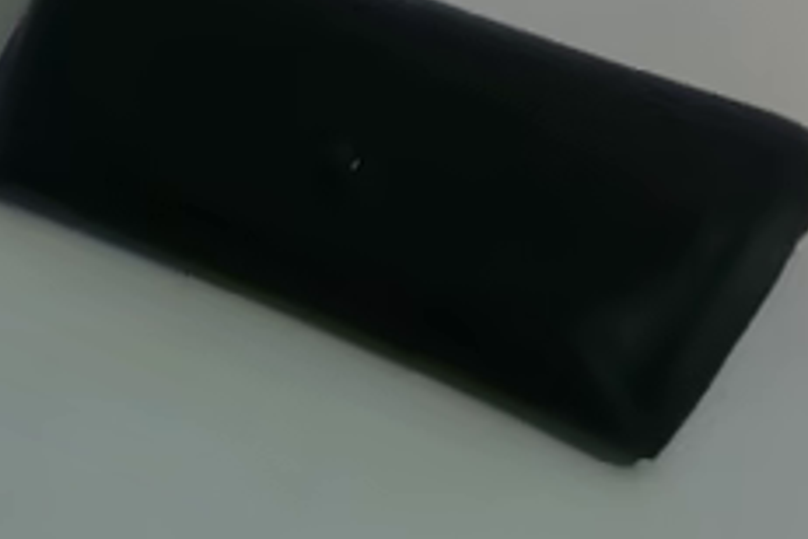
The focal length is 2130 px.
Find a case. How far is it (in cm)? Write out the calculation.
Pixel: (386, 152)
Edge pixels: (23, 22), (758, 312)
Span in the image = sqrt((758 - 23)^2 + (312 - 22)^2) = 790 px
Real span ≈ 14.9 cm
Distance from the camera = focal length * real span / span in the image = 2130 * 14.9 / 790 = 40.2 cm
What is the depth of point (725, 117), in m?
0.394
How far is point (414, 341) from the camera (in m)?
0.400
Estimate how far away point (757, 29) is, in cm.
44.5
